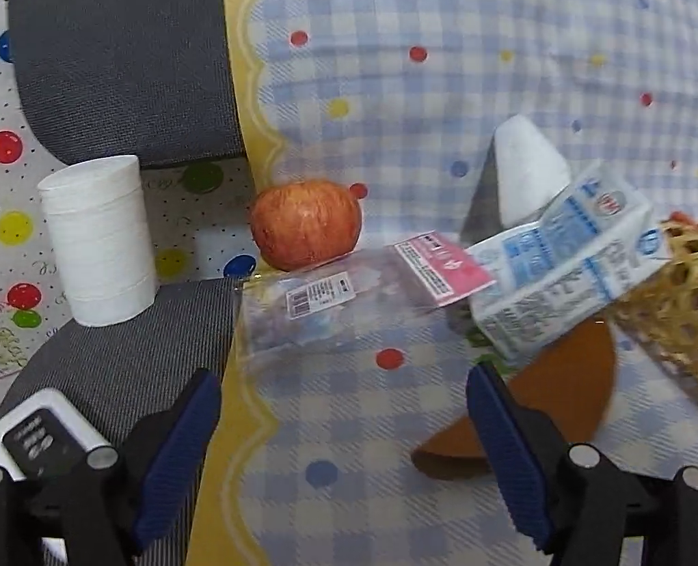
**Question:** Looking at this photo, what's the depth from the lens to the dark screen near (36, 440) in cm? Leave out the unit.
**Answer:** 15.8

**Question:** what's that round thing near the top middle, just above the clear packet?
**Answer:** it looks like a red apple.

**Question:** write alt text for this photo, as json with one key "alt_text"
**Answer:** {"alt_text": "a gripper over a checked, dotted cloth with an apple, a clear plastic packet, a white cylinder, a blue and white carton and a curved brown piece"}

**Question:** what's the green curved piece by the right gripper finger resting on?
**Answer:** the curved piece is actually brown, and it's resting on a blue and white checked cloth.

